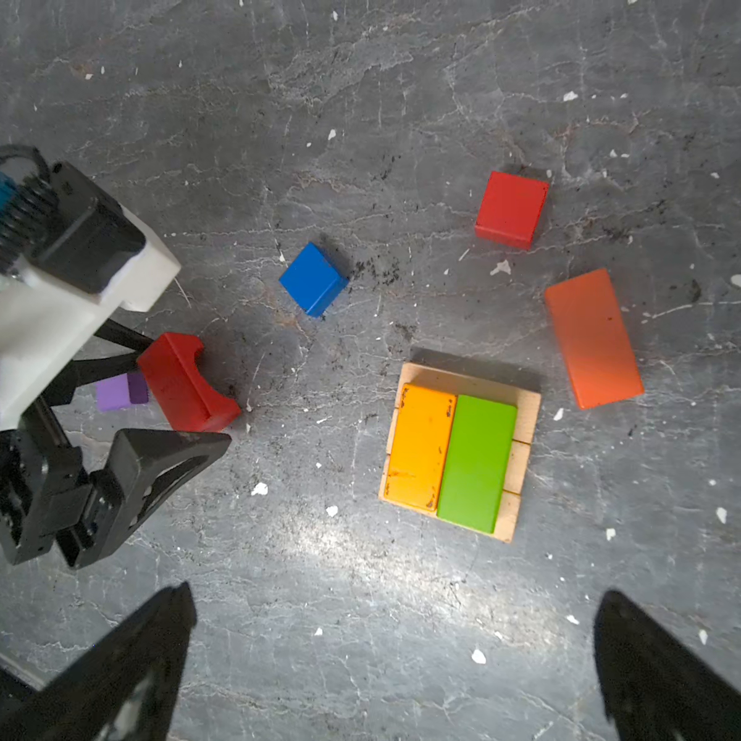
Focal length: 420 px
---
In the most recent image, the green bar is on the right.
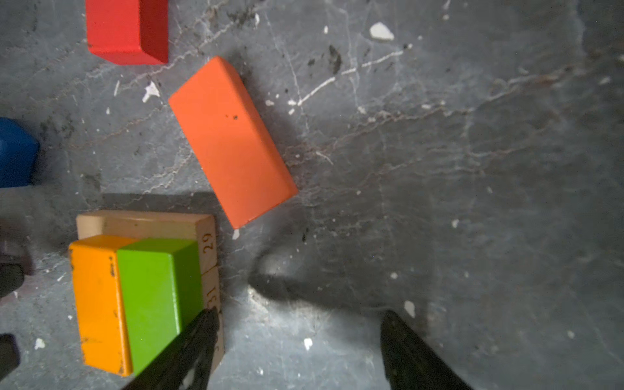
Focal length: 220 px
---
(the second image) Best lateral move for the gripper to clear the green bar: right.
